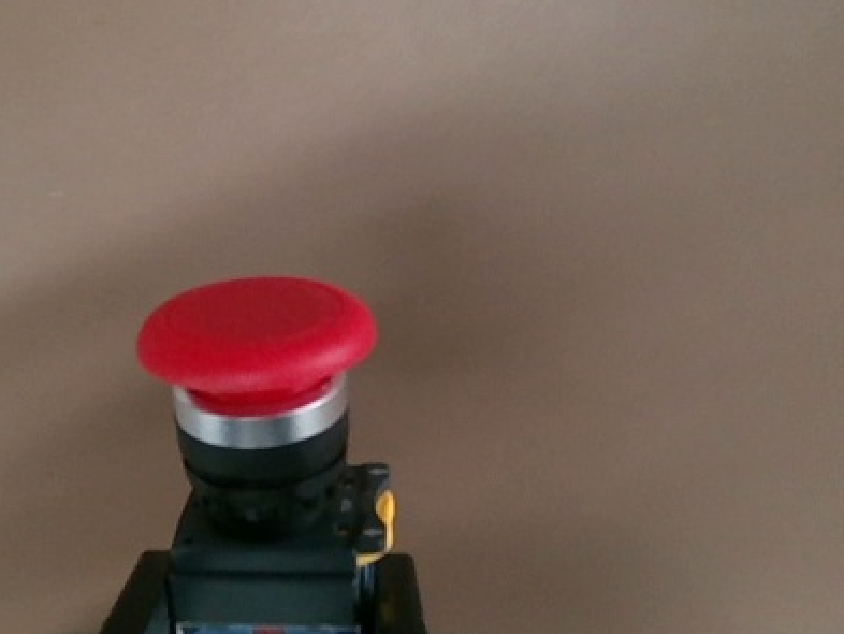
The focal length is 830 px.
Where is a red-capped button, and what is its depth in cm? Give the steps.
Location: (256, 347)
Endpoints: (138, 347), (372, 347)
Size in the image = 372 - 138 = 234 px
Real size: about 4.0 cm
Distance = focal length * real size / size in the image = 830 * 4.0 / 234 = 14.2 cm
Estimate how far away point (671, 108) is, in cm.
37.3
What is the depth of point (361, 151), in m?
0.392
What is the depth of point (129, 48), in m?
0.389
